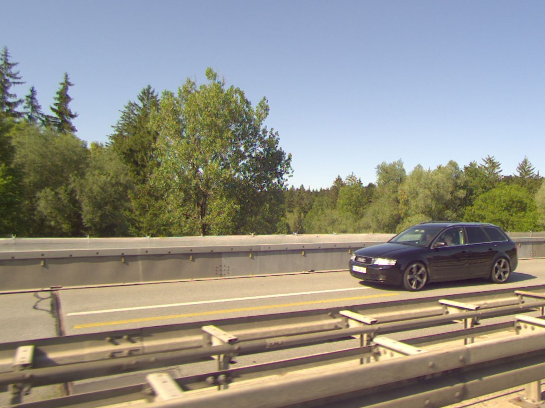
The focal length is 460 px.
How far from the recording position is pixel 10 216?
18.0m

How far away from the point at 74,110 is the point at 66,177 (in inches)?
1143

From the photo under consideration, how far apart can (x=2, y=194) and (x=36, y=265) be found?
8.48 metres

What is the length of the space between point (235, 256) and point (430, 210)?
70506 mm

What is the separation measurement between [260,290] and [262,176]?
133 feet

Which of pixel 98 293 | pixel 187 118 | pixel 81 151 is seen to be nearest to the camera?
pixel 98 293

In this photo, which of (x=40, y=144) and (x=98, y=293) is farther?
(x=40, y=144)

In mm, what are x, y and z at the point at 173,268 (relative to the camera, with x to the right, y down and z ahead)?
(-2232, 1412, 10843)

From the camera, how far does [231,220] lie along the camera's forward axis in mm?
42011

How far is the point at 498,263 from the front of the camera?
10.8 m

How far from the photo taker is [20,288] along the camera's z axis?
371 inches

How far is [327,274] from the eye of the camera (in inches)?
438

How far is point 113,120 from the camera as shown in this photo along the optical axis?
73.5 meters

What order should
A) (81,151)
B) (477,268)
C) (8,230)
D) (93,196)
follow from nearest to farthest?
(477,268)
(8,230)
(93,196)
(81,151)

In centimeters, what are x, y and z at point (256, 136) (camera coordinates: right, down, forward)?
(-150, -659, 4769)

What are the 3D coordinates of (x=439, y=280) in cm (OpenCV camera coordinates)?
(383, 170, 1030)

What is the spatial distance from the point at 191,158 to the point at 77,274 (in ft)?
114

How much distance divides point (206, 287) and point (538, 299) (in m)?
6.24

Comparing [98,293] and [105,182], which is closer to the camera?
[98,293]

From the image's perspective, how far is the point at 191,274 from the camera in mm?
10931

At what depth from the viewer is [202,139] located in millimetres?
41450

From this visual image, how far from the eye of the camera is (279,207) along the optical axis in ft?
161

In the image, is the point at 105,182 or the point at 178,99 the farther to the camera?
the point at 178,99
